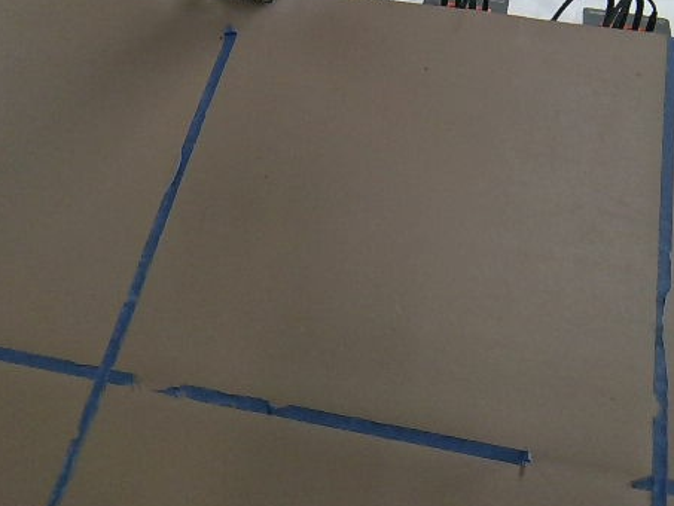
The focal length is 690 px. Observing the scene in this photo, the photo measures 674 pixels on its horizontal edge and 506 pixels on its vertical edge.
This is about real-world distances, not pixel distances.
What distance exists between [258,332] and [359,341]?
0.076m

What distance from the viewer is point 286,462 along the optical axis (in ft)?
1.556

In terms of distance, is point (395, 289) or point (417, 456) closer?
point (417, 456)

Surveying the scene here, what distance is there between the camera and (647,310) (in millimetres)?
501

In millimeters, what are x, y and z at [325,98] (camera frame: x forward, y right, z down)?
(606, -10, -136)

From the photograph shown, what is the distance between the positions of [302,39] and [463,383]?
349 millimetres

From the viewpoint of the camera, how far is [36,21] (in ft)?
2.206

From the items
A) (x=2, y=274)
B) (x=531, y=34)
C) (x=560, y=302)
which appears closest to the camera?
(x=560, y=302)

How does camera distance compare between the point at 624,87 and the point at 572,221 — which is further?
the point at 624,87

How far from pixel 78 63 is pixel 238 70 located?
5.93 inches

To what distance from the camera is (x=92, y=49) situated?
651 millimetres

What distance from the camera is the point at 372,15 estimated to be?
2.114 ft

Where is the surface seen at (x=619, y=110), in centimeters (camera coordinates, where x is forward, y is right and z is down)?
(57.8, 24.3, -12.2)

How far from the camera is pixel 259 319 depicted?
521 millimetres

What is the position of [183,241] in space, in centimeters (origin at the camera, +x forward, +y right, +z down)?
(55.5, -12.2, -0.9)

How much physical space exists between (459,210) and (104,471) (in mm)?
322

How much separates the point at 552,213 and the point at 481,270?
3.05 inches

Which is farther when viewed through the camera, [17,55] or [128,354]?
[17,55]

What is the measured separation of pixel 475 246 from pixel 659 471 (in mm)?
203

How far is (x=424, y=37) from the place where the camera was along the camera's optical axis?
0.628 m

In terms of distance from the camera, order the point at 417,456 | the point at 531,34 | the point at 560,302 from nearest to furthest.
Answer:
1. the point at 417,456
2. the point at 560,302
3. the point at 531,34

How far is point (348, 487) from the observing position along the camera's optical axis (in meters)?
0.464

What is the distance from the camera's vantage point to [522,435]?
0.469 metres
